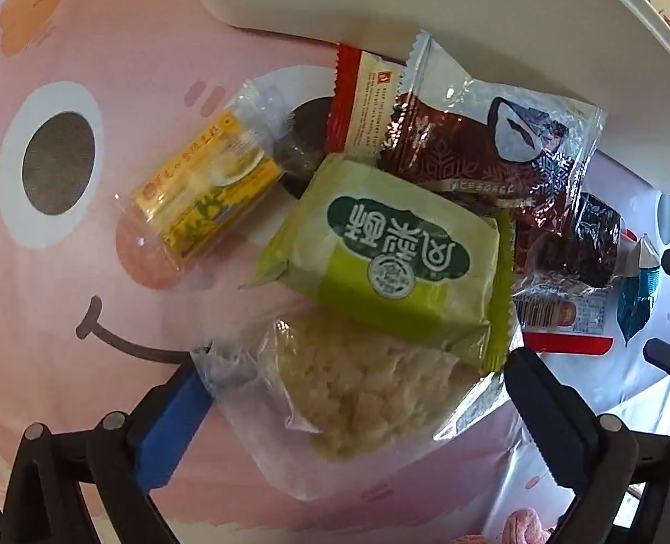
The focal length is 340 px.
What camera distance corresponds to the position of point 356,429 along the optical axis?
3.40 inches

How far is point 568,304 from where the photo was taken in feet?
0.445

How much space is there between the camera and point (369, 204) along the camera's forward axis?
2.96 inches

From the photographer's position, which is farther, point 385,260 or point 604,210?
point 604,210

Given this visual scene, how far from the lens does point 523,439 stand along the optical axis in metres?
0.147

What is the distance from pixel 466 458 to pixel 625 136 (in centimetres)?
16.9

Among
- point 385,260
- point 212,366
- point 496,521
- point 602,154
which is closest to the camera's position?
point 385,260

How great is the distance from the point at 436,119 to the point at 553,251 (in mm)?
74

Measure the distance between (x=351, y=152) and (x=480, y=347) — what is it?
2.62 inches

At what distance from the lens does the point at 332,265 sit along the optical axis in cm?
7.1

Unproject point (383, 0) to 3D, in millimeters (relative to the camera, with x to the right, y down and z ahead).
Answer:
(11, -70, 65)

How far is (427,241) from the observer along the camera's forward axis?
3.01 inches

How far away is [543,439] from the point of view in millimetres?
71

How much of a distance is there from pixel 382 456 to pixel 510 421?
0.225 feet

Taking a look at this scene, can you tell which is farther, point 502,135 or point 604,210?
point 604,210

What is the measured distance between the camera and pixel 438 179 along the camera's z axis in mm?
88

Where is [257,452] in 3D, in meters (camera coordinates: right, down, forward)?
(-0.031, 0.069, 0.113)

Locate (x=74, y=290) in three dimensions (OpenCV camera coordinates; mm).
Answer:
(-100, 8, 100)

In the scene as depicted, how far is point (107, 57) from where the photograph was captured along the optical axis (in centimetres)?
8.8

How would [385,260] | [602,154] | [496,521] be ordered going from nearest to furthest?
[385,260] → [602,154] → [496,521]

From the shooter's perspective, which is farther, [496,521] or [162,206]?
[496,521]

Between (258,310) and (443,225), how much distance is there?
0.222 ft

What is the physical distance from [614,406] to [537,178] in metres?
0.201
